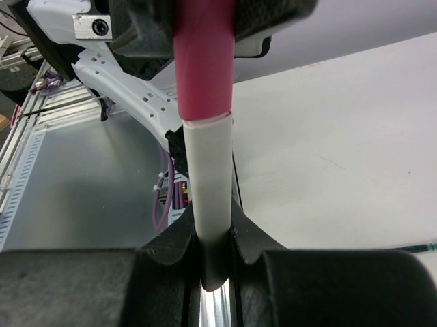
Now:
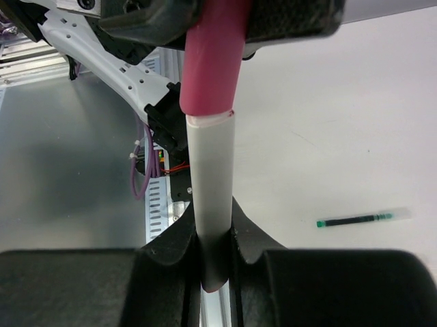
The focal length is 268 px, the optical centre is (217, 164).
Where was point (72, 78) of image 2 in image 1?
[103, 119]
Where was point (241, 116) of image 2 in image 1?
[264, 145]
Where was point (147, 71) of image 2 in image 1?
[168, 100]
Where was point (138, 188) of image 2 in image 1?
[159, 219]
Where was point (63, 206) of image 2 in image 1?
[87, 241]
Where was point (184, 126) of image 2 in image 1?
hidden
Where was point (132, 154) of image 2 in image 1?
[156, 187]
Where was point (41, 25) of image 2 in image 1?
[74, 64]
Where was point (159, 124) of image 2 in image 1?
[179, 149]
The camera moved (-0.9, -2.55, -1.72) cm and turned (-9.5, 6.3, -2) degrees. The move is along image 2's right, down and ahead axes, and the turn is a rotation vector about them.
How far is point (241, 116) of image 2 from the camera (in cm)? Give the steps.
In image 1: (264, 145)
Lens distortion: small
With the camera's turn undone = (264, 145) rotated by (9.5, -6.3, 2) degrees = (236, 101)
Disparity in y = 101 - 116 = -15 px
Pixels from centre = 101 - 164 = -63 px
Depth = (focal length · move down - pixels from centre · move ahead) / disparity = (268 · (-2.55) - (-63) · (-1.72)) / (-15) = (-683.4 - 108.36) / (-15) = -791.76 / (-15) = 52.8 cm
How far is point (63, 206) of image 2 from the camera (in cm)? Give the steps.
In image 1: (87, 241)
Lens distortion: small
With the camera's turn undone = (87, 241) rotated by (9.5, -6.3, 2) degrees = (51, 193)
Disparity in y = 193 - 206 = -13 px
Pixels from centre = 193 - 164 = 29 px
Depth = (focal length · move down - pixels from centre · move ahead) / disparity = (268 · (-2.55) - 29 · (-1.72)) / (-13) = (-683.4 - (-49.88)) / (-13) = -633.52 / (-13) = 48.7 cm
